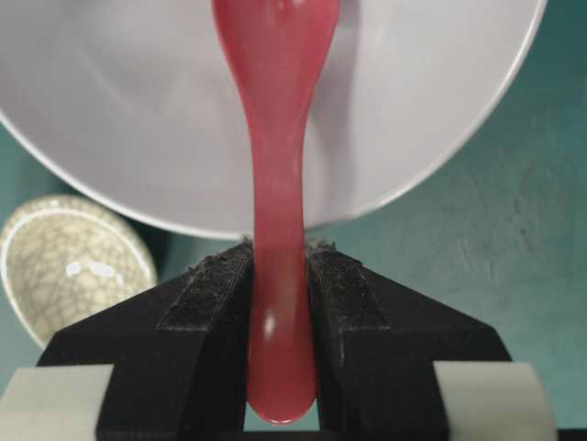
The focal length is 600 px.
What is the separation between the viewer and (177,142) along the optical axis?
0.188 metres

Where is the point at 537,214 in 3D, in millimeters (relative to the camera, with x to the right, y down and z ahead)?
(97, -6, 234)

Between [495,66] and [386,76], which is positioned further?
[386,76]

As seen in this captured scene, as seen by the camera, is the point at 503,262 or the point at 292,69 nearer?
the point at 292,69

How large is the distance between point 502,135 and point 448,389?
0.166m

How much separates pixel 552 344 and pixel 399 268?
0.077 metres

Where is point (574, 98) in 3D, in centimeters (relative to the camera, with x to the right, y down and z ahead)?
(10.2, -4.7, 21.3)

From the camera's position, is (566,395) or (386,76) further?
(566,395)

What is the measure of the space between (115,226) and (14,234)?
0.134 ft

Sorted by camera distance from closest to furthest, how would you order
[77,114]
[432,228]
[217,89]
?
[77,114], [217,89], [432,228]

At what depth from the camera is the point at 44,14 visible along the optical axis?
0.564 ft

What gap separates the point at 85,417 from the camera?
71mm

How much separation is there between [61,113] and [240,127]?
0.179 ft

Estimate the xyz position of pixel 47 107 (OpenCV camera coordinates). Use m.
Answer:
(-0.068, -0.034, 0.167)

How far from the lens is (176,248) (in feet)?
0.831

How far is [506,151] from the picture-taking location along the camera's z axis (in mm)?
224

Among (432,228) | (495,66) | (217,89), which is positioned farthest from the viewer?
(432,228)

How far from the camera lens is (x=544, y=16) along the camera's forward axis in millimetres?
202

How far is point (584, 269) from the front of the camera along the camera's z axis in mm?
242

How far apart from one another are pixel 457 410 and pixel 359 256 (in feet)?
0.576

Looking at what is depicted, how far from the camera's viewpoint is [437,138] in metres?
0.160

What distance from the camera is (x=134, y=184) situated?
0.174 metres

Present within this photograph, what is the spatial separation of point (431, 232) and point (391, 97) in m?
0.080
